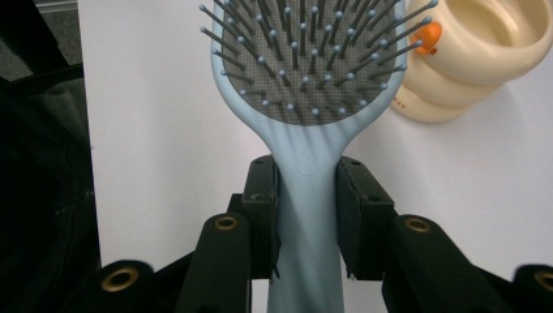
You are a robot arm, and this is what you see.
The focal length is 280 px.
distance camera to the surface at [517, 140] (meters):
0.279
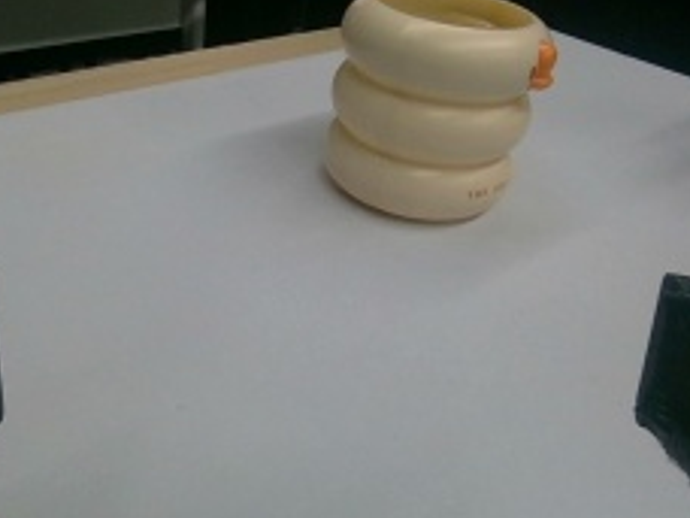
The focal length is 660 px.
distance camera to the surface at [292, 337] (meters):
0.259
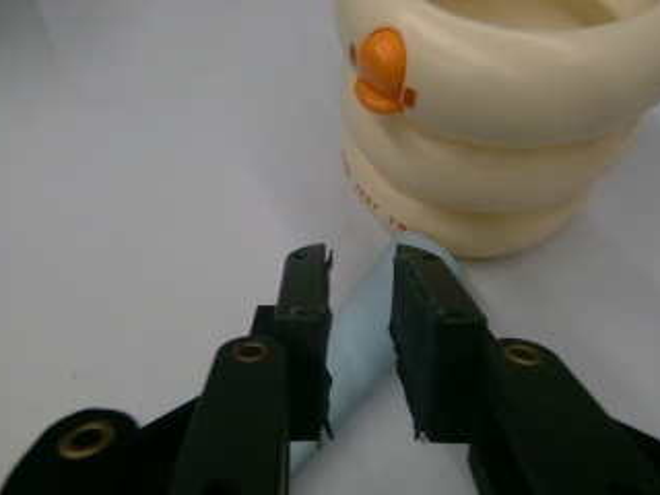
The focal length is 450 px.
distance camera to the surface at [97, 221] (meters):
0.207
